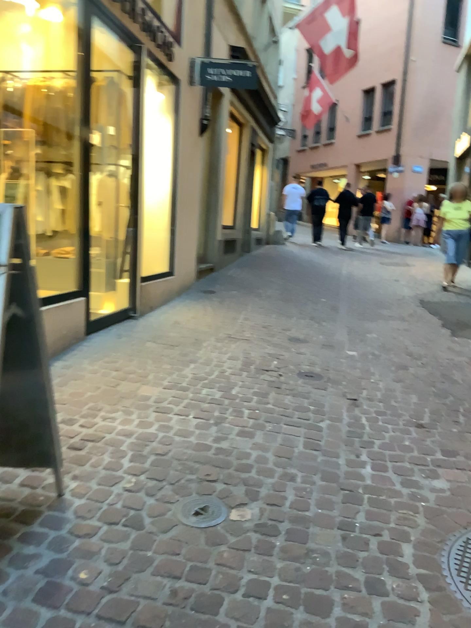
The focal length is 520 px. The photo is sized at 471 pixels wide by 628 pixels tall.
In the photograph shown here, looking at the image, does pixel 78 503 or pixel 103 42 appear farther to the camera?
pixel 103 42

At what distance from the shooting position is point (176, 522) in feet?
6.52

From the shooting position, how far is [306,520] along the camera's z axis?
6.73 feet

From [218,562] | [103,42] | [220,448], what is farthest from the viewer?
[103,42]

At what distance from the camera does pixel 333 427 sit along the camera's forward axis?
2.90 metres

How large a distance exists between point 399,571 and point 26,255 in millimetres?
1641

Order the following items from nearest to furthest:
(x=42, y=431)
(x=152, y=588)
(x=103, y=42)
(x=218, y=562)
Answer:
1. (x=152, y=588)
2. (x=218, y=562)
3. (x=42, y=431)
4. (x=103, y=42)

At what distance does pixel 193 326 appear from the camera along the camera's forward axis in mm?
4707

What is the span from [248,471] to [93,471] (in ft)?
2.24

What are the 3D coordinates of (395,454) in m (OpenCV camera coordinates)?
(0.79, 0.73, 2.60)

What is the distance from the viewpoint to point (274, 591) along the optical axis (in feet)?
5.54

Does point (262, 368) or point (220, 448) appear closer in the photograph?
point (220, 448)

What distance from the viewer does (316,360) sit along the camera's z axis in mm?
4027

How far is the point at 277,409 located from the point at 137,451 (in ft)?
3.05

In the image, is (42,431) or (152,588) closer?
(152,588)

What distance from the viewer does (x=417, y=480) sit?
2.35 metres

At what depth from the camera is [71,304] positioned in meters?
3.81

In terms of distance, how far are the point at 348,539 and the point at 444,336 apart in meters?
3.36

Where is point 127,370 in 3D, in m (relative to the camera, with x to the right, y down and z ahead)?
(-0.71, 0.42, 3.49)

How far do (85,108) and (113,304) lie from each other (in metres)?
1.65

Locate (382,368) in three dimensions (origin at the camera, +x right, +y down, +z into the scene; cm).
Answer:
(111, 46, 393)

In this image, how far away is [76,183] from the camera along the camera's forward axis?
391 cm

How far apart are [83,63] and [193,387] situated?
8.10 feet
